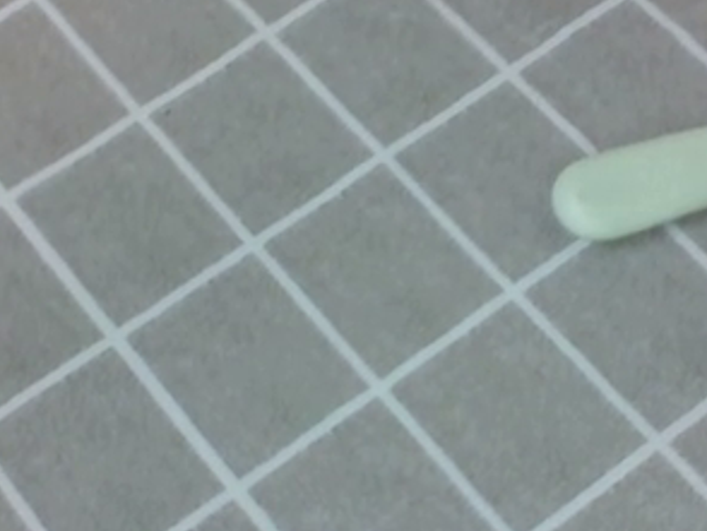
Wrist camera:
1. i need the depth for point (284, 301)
13.3in
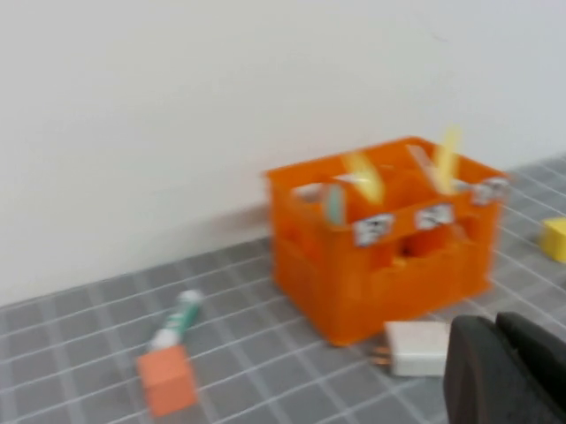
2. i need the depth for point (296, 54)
23.6in
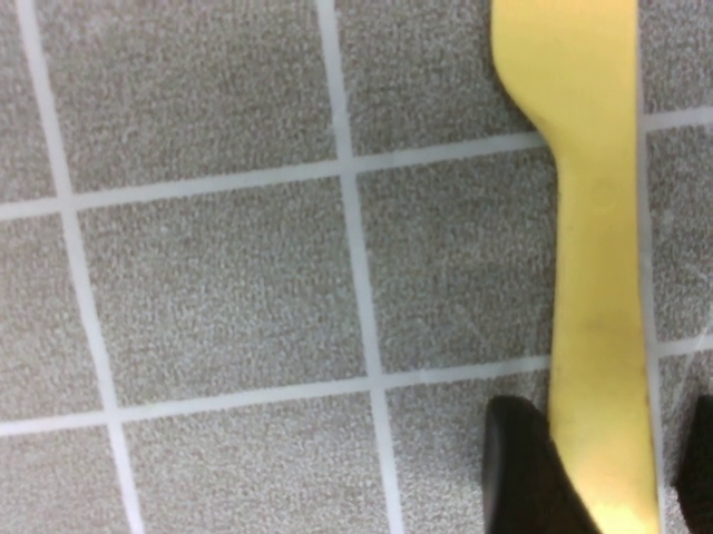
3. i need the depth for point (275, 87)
4.3in
